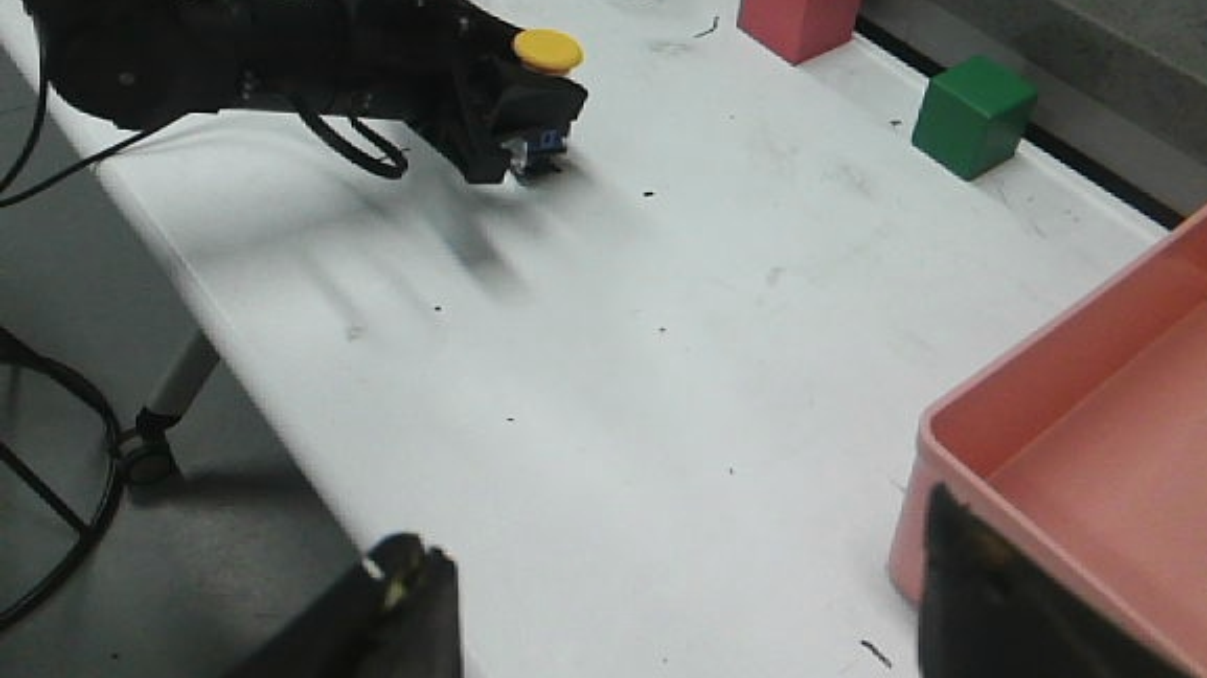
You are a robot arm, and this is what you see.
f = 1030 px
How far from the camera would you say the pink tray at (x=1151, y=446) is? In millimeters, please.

The range from the camera to the pink tray at (x=1151, y=446) is 502 millimeters.

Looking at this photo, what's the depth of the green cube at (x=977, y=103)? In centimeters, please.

The distance between the lens and the green cube at (x=977, y=103) is 61.1 centimeters.

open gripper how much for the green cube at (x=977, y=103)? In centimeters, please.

The physical width of the green cube at (x=977, y=103) comes out to 6.2 centimeters.

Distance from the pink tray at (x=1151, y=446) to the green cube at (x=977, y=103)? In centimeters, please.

A straight line from the green cube at (x=977, y=103) to the pink tray at (x=1151, y=446) would be 22.4 centimeters long.

